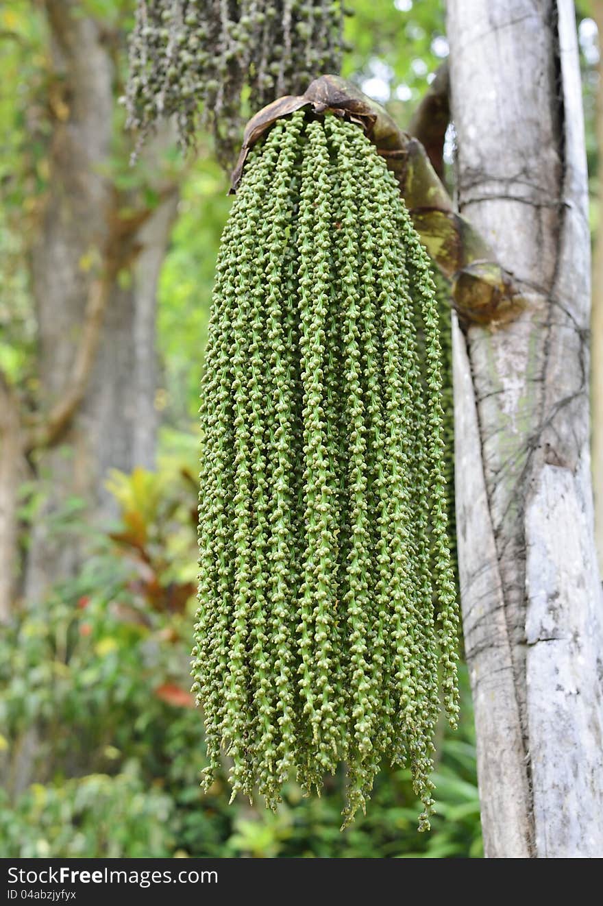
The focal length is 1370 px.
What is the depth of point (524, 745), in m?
1.691
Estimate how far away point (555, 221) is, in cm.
191.0
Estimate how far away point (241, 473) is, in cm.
156.2
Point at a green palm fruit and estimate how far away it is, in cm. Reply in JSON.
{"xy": [323, 480], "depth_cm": 152.6}
